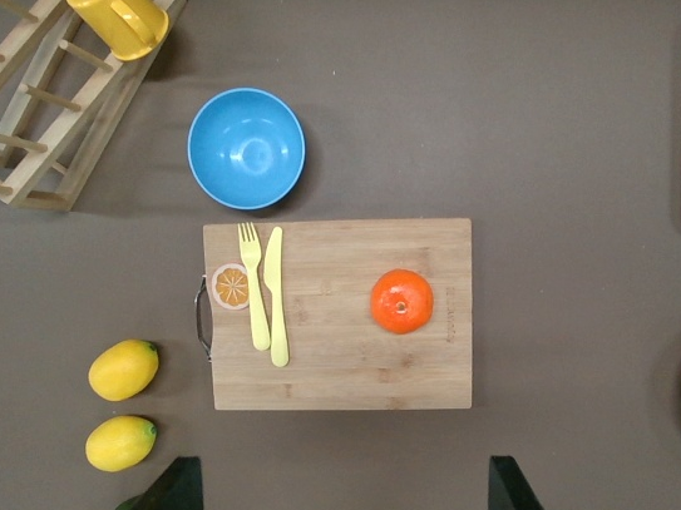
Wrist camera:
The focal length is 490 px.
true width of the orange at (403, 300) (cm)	6.9
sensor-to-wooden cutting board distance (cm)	61.1
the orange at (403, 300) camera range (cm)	54.2
